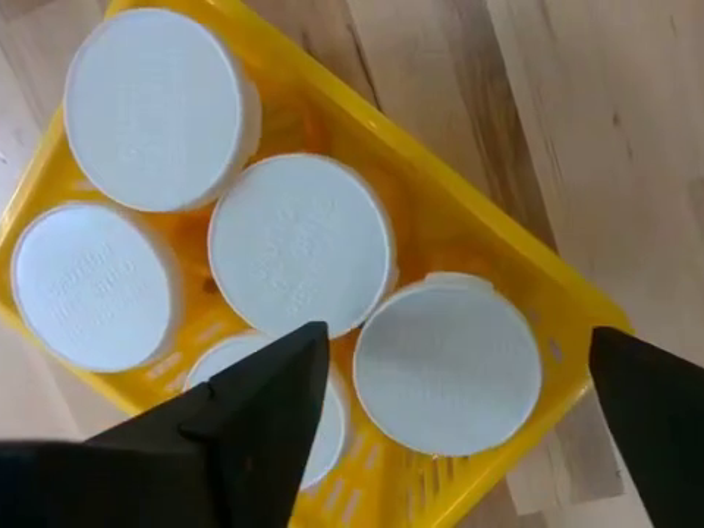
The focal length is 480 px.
The alignment correction needed for the yellow basket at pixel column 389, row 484 in the gripper frame is 2.1 cm to the left and 5.9 cm down.
Depth aside, aligning with the white cap at pixel column 93, row 272 needs a move of 8.9 cm to the left and 1.6 cm up.
Relative to the camera, the white cap at pixel column 93, row 272 sits at a depth of 11.2 cm.
